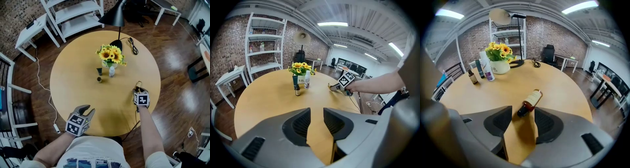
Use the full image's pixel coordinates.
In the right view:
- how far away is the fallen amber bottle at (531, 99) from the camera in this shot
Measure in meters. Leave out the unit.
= 0.120
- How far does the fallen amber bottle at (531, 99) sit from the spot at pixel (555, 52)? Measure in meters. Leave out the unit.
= 2.986
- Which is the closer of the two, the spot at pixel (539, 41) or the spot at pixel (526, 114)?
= spot at pixel (526, 114)
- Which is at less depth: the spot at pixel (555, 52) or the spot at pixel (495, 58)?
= spot at pixel (495, 58)
